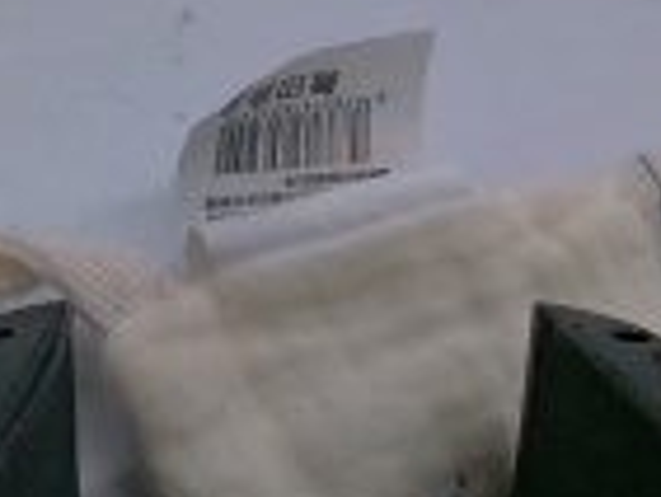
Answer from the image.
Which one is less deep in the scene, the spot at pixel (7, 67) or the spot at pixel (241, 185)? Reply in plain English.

the spot at pixel (241, 185)

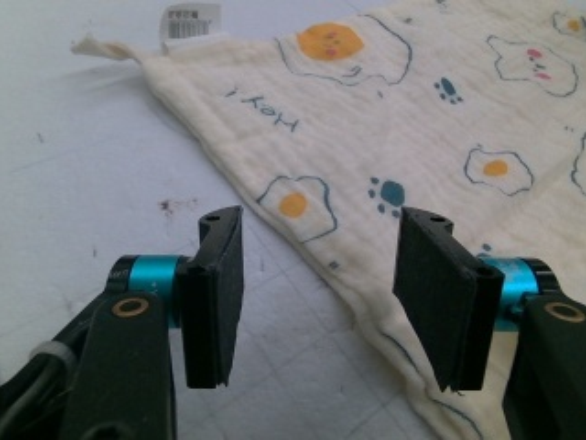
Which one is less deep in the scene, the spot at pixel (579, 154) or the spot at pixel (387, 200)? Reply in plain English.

the spot at pixel (387, 200)

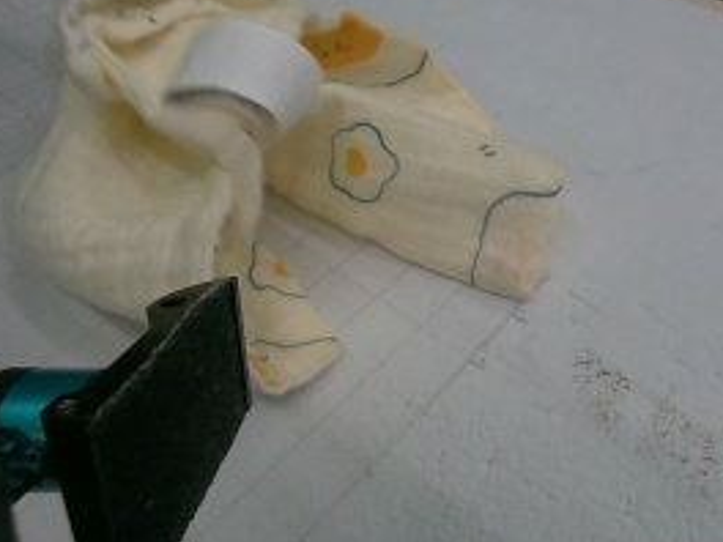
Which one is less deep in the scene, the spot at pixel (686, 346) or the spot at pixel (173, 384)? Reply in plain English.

the spot at pixel (173, 384)

